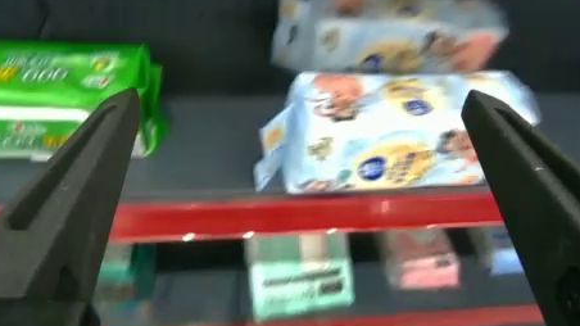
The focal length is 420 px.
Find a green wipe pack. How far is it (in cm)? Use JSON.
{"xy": [30, 87], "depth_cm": 33.4}
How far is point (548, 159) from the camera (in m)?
0.097
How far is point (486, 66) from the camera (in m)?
0.548
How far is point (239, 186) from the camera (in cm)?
40.5
